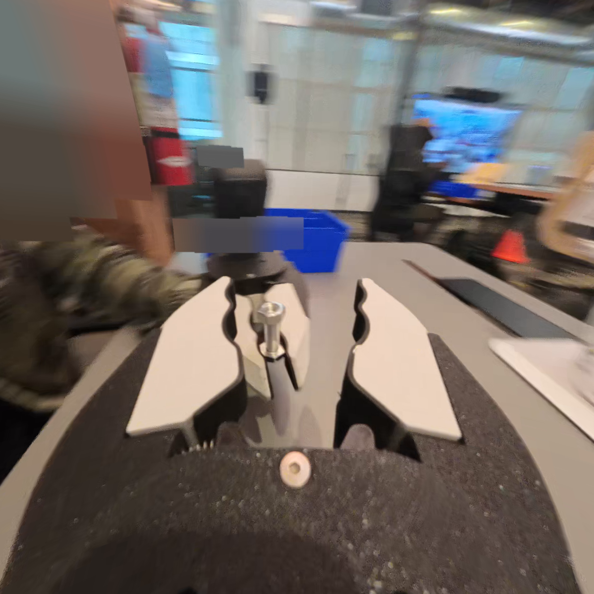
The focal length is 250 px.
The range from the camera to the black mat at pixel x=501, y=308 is 0.5 m.
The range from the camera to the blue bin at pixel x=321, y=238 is 0.5 m.
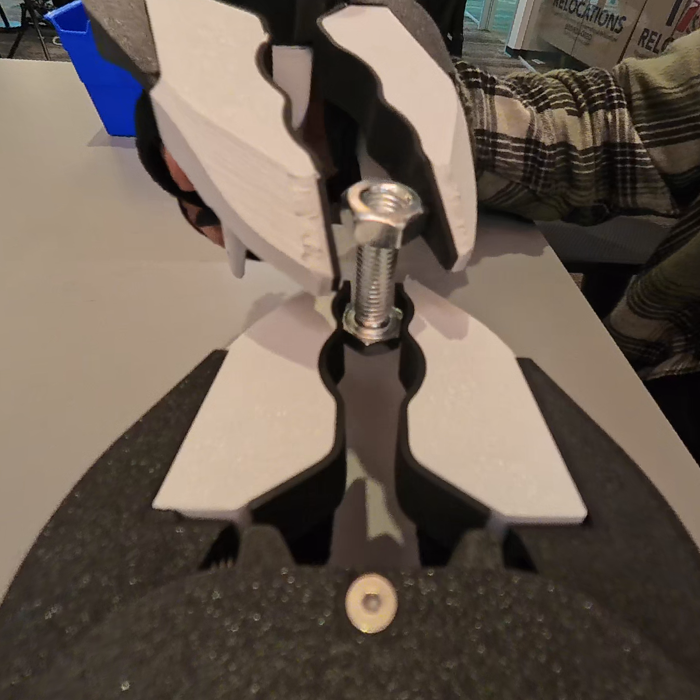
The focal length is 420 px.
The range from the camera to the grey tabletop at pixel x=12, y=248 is 0.3 m.
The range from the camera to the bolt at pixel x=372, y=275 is 0.1 m.
